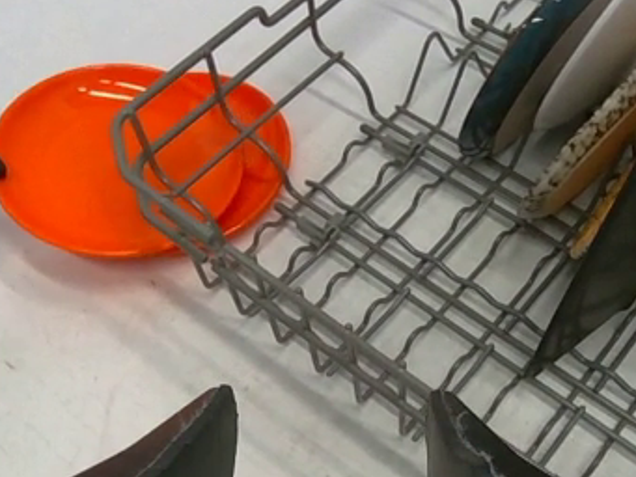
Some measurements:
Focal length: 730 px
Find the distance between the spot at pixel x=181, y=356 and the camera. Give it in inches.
16.7 in.
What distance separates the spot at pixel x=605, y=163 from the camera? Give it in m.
0.404 m.
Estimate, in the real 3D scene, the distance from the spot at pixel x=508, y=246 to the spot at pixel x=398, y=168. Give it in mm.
91 mm.
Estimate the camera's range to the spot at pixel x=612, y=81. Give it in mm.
384 mm.
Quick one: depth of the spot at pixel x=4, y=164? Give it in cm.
44.5 cm.
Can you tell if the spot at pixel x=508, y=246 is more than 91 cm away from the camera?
Nope.
